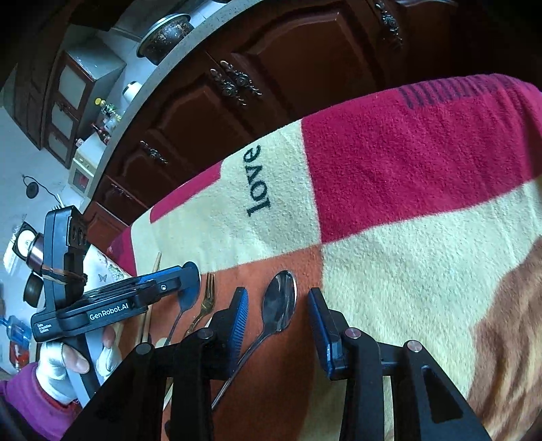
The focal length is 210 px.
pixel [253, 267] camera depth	0.166 meters
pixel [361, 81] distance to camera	0.361 meters
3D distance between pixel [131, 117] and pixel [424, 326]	0.821 meters
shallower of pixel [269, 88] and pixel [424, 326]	pixel [424, 326]
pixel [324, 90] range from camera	0.409 meters
